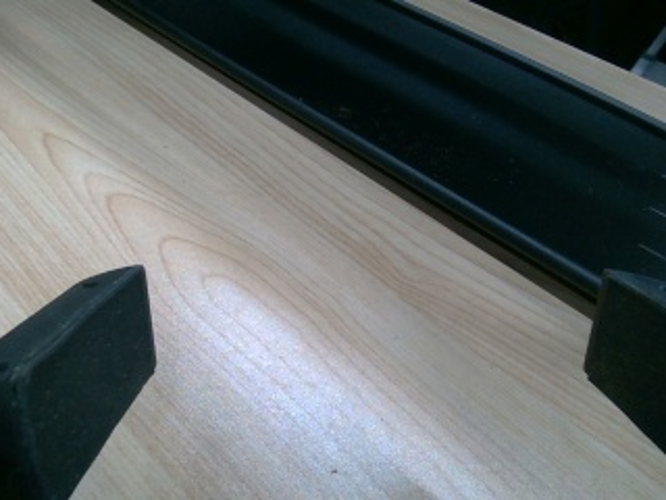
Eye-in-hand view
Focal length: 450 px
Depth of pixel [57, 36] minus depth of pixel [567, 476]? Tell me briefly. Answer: 5.5 in.
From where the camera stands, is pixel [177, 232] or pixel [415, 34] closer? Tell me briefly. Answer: The closer one is pixel [177, 232].
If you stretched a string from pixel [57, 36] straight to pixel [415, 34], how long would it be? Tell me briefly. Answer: They're about 10.9 in apart.
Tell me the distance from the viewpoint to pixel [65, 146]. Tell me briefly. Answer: 8.9 in, roughly.
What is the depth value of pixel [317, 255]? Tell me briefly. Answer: Close to 8.3 in.
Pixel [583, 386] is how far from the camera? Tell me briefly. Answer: Its depth is about 7.4 in.
